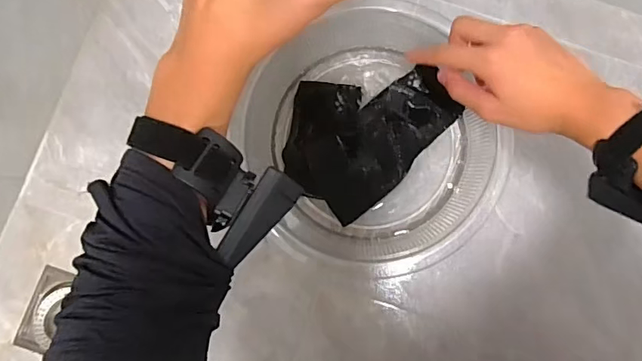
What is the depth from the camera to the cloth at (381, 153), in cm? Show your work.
Edges: (428, 65), (308, 197)
Real span across the view ≈ 22.4 cm
Apparent span = √((428 − 308)² + (197 − 65)²) = 178 px
Focal length ≈ 480 px
Distance = focal length × real span ÷ apparent span = 480 × 22.4 ÷ 178 = 60.4 cm
